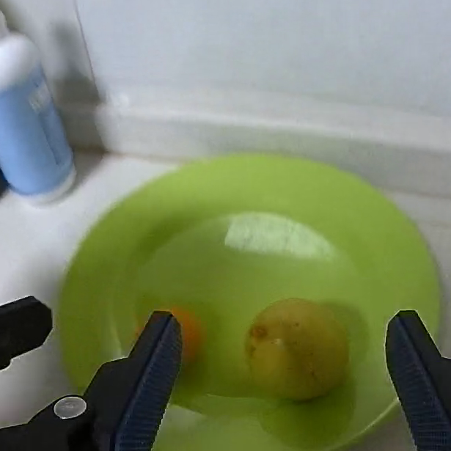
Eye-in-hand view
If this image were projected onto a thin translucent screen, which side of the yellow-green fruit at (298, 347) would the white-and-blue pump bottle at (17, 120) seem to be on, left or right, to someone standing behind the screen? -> Right
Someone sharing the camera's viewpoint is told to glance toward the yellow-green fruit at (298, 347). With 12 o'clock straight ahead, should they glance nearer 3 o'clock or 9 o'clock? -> 3 o'clock
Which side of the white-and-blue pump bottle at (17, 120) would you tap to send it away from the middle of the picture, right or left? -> Right
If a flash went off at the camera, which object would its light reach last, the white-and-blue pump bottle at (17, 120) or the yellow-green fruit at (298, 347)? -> The white-and-blue pump bottle
